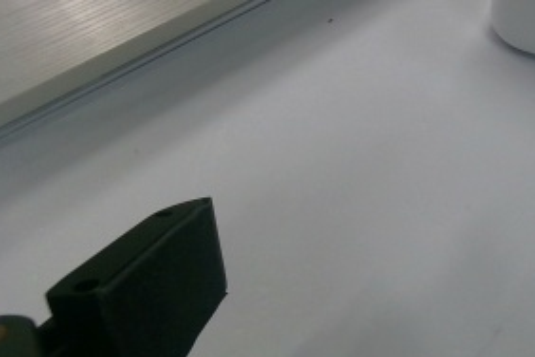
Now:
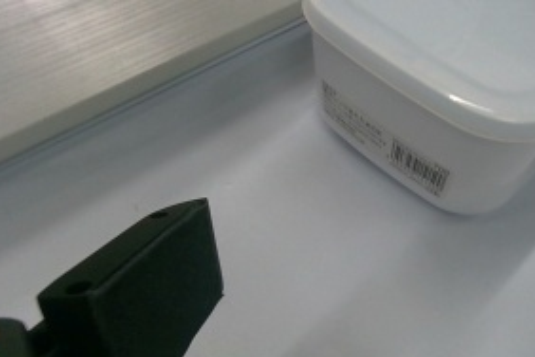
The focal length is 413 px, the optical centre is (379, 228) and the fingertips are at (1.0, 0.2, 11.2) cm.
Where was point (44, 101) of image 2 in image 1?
[55, 63]
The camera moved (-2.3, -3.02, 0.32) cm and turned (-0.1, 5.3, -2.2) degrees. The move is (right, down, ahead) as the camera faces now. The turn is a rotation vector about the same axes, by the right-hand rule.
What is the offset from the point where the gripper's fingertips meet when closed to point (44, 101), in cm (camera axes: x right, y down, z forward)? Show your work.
Match in image 1: (55, 63)
Lens distortion: small
Without the rotation = (55, 63) rotated by (0.1, -5.3, 2.2) degrees = (-5, 34)
Parallax in y = 34 - 101 = -67 px
Pixels from centre = 34 - 228 = -194 px
Depth = (focal length * move down - pixels from centre * move ahead) / parallax = (413 * (-3.02) - (-194) * 0.32) / (-67) = (-1247.26 - (-62.08)) / (-67) = -1185.18 / (-67) = 17.7 cm
Right of the camera ≈ -14.5 cm
Down from the camera ≈ -5.5 cm
Offset = (right, down, depth) - fingertips = (-14.5, -5.5, 17.7) - (1.0, 0.2, 11.2) = (-15.5, -5.7, 6.5) cm
Would the fingertips close on that exact spot? no
